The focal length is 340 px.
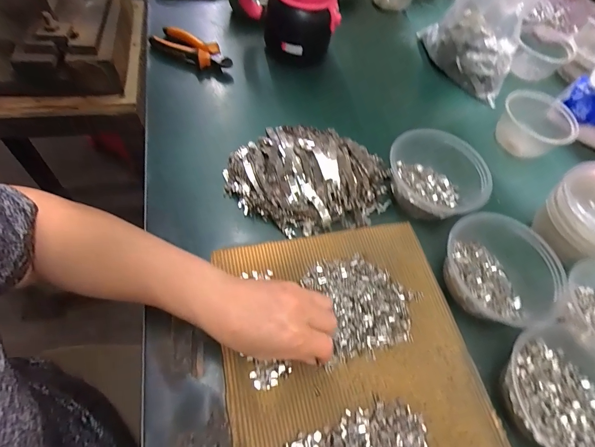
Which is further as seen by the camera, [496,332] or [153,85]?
[153,85]

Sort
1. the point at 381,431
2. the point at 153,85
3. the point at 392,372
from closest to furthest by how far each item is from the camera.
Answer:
the point at 381,431, the point at 392,372, the point at 153,85

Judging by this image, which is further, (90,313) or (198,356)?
(90,313)

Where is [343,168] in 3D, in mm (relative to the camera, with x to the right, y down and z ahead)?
(58, -69, 431)

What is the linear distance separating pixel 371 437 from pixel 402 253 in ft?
0.683

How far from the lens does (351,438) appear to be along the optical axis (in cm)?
31.7

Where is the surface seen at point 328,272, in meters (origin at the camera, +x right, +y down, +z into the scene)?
(0.036, 0.057, 0.400)

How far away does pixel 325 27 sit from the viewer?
1.854 ft

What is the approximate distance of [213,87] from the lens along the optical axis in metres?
0.549

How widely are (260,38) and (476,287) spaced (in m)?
0.541

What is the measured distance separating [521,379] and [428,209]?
0.686 feet

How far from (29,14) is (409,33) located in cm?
63.3

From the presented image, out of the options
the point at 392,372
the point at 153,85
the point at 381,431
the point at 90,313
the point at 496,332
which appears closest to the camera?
the point at 381,431

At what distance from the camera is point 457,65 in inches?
24.58

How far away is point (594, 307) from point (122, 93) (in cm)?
70.8

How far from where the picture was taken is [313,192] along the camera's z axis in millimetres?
438

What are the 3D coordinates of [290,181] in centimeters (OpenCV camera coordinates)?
(-0.9, -5.4, 43.6)

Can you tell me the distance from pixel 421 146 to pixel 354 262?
19.2cm

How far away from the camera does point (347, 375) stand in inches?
13.82

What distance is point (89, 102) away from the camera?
0.506 metres

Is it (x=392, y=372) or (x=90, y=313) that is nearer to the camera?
(x=392, y=372)

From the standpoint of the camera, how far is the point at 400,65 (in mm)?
707

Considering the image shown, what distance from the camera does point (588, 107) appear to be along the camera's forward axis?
57.5 centimetres
